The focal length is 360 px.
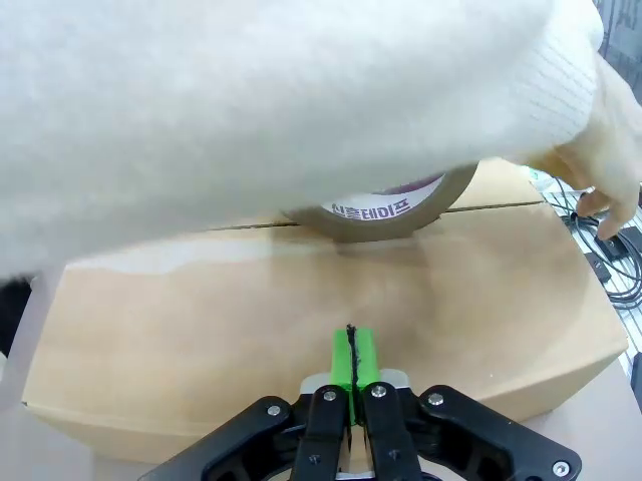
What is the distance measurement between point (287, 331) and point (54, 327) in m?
0.141

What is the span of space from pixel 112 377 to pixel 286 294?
0.101m

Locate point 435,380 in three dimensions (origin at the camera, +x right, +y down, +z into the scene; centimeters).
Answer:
(5.3, 6.1, 15.0)

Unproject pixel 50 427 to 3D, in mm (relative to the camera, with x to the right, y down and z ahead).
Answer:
(-223, 152, 215)

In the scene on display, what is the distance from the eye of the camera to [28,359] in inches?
10.16

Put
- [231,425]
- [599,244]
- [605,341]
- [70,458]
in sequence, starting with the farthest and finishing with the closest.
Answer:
[599,244] → [70,458] → [605,341] → [231,425]

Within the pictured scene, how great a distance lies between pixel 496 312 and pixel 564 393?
0.094m

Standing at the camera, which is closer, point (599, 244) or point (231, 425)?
point (231, 425)

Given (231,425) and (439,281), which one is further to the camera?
(439,281)

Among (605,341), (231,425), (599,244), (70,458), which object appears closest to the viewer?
(231,425)

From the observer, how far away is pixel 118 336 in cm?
17.0

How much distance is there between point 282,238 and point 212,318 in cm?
6.4

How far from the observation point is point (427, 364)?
157mm

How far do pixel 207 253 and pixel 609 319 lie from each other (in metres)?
0.248

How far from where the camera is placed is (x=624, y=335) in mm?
157

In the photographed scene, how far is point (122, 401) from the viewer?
14.5cm

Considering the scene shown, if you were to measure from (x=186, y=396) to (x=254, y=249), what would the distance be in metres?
0.093

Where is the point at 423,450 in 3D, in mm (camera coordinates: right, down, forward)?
(32, 63, 95)

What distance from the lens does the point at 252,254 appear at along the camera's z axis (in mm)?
206

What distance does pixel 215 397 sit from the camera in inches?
5.87

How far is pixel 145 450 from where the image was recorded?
0.172m

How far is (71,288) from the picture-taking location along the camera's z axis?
0.627 feet

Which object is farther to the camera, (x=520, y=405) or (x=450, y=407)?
(x=520, y=405)
